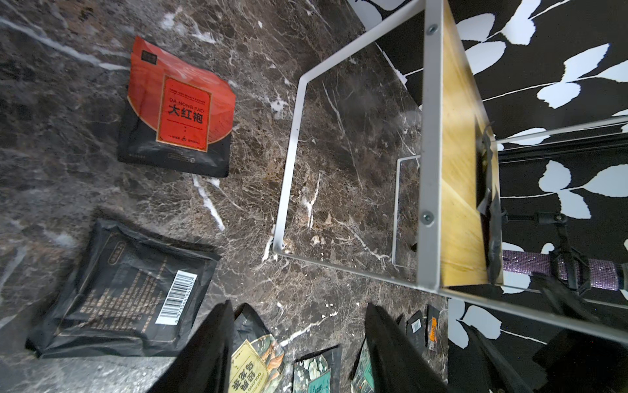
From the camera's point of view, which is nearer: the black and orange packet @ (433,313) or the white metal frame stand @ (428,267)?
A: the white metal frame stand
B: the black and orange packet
A: the white metal frame stand
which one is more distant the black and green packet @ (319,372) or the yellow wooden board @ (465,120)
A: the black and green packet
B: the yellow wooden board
A: the black and green packet
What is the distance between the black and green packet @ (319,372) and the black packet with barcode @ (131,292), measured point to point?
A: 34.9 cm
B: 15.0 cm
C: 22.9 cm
C: 22.9 cm
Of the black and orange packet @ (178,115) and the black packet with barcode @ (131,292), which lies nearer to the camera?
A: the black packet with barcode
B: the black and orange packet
A: the black packet with barcode
